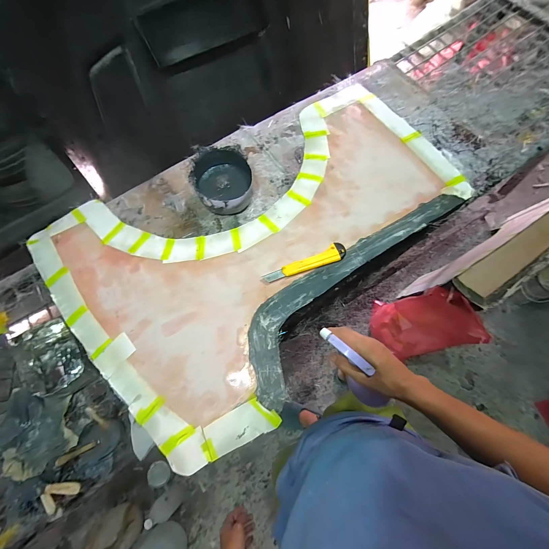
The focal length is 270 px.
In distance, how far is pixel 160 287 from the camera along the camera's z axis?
56.0 centimetres

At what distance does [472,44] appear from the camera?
96.0 centimetres

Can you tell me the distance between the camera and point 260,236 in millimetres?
600

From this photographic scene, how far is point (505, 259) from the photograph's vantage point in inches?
41.53

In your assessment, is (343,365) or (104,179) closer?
(343,365)

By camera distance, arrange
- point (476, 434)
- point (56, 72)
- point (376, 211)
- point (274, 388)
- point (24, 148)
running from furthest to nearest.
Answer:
point (24, 148) → point (56, 72) → point (376, 211) → point (274, 388) → point (476, 434)

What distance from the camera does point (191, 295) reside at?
554 millimetres

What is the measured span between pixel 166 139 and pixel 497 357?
1.99 metres

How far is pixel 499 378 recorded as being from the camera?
51.86 inches

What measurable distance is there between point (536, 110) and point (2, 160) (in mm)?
2121

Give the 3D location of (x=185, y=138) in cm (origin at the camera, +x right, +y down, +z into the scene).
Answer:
(-46.9, -71.6, 140.5)

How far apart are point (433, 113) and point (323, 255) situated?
72.1 cm

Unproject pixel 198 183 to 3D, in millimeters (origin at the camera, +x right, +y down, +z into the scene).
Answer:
(-231, -277, 808)

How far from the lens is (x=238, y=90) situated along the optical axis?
53.57 inches

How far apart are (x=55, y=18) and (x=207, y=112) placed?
0.61 m

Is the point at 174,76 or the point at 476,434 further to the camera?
the point at 174,76

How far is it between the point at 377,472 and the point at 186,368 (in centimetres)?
34.7

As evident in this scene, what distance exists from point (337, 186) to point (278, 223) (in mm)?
170

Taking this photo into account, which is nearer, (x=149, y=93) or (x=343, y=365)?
(x=343, y=365)

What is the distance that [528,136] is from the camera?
32.72 inches

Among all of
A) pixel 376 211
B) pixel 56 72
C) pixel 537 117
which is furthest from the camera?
pixel 56 72

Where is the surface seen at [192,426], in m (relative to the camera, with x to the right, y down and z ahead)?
(-0.145, 0.268, 0.470)

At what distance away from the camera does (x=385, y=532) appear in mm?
255
